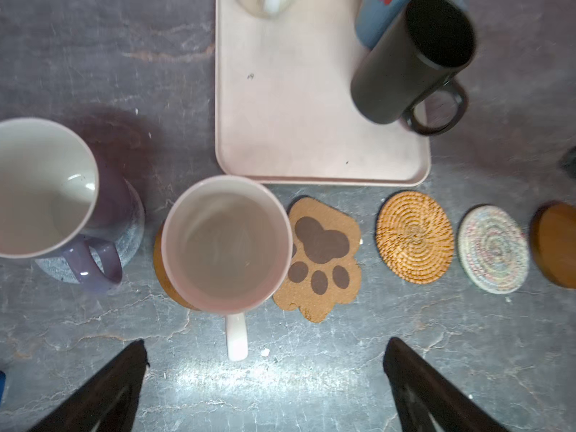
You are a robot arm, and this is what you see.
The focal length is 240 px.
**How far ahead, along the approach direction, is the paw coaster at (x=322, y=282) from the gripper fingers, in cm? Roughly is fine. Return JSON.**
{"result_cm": 15}

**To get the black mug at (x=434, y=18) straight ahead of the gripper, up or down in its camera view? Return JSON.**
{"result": "up"}

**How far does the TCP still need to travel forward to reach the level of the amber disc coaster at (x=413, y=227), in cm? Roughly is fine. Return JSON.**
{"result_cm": 20}

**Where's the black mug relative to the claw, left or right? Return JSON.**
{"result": "right"}

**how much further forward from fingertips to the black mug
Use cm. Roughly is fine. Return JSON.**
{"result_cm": 25}

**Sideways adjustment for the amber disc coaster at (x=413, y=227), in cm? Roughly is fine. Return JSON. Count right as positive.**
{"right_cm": 19}

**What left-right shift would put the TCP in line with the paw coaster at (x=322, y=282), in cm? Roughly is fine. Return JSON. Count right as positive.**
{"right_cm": 7}

